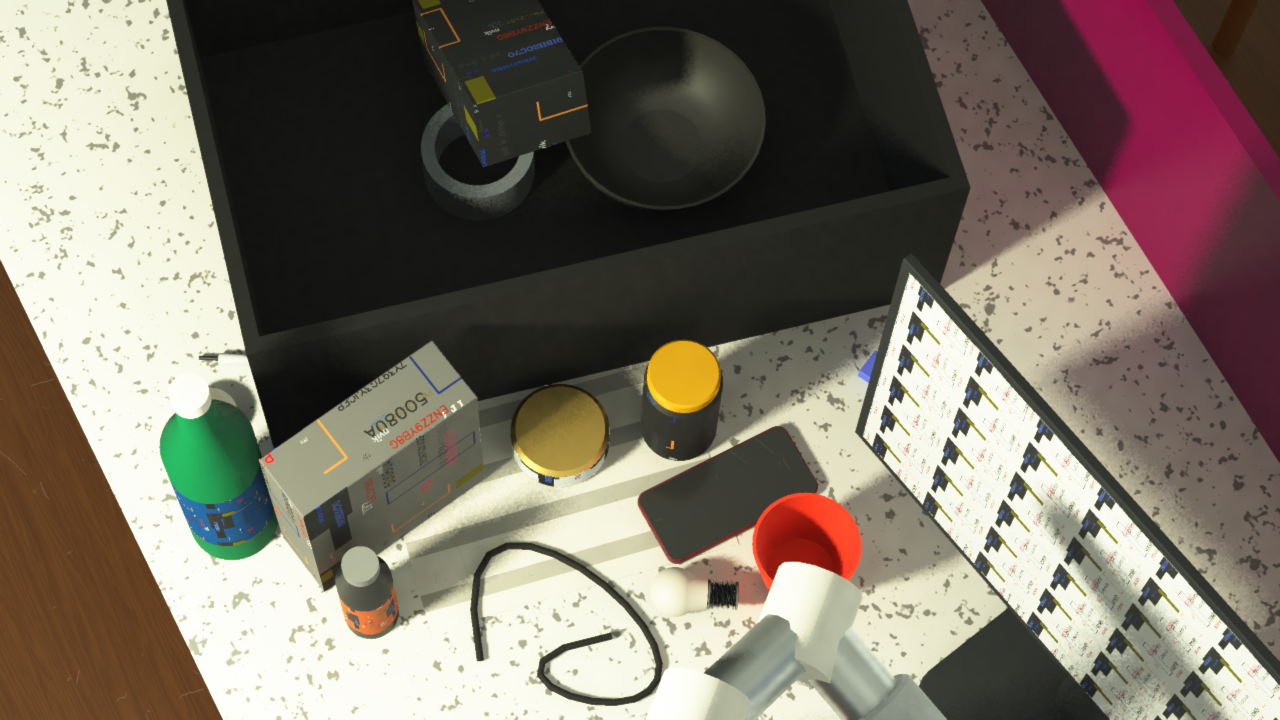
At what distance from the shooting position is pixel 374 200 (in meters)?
2.466

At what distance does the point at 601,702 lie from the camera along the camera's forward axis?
7.538ft

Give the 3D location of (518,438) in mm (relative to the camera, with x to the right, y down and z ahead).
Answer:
(-104, 67, 2351)

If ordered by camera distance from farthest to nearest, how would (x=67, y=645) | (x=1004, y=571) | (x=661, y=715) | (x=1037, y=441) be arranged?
(x=67, y=645)
(x=1004, y=571)
(x=1037, y=441)
(x=661, y=715)

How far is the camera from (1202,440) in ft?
7.886

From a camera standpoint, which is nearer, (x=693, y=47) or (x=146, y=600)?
(x=693, y=47)

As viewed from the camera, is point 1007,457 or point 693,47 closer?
point 1007,457

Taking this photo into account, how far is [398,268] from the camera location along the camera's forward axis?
244.3 cm

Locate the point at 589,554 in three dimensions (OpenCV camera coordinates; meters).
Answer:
(-0.043, 0.166, 2.351)

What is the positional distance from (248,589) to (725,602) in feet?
1.325

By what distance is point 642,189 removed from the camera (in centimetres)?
247.0

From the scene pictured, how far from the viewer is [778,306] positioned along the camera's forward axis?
2.378 m

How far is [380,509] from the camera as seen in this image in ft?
7.397

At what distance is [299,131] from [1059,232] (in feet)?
2.266

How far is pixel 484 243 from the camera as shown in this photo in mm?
2453

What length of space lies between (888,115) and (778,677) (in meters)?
0.726

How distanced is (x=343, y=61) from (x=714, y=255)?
473 mm
